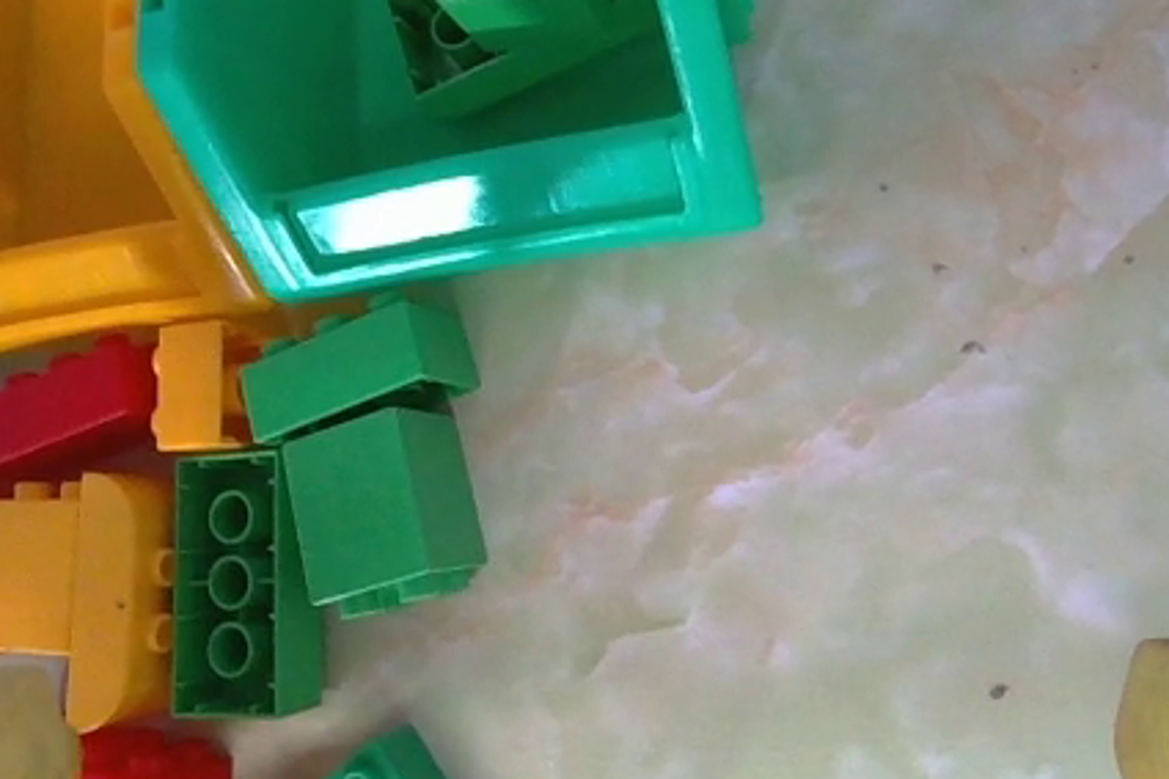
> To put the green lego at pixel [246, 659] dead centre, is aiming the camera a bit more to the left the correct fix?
Yes
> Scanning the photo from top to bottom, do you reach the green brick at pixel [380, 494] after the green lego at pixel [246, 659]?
No
